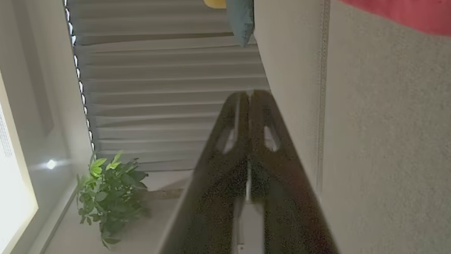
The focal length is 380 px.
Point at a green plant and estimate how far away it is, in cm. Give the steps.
Pixel: (110, 198)
Edges: (81, 223), (138, 169)
Apparent span = √((138 − 81)² + (223 − 169)²) = 79 px
Real span ≈ 76.1 cm
Distance = focal length × real span ÷ apparent span = 380 × 76.1 ÷ 79 = 366.1 cm
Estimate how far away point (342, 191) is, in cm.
38.2
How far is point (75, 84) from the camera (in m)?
4.005
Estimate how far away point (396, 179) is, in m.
0.253
